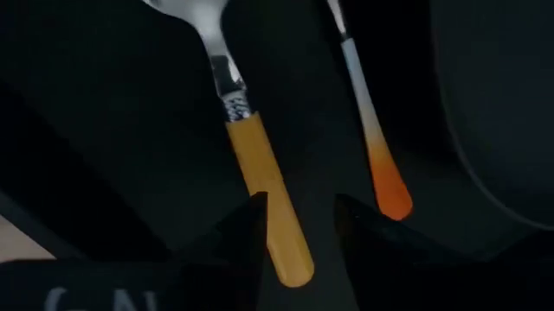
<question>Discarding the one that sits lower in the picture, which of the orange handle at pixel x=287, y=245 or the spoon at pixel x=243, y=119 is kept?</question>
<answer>The spoon</answer>
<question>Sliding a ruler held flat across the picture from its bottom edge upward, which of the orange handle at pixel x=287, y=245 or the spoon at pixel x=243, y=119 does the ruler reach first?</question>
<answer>The orange handle</answer>
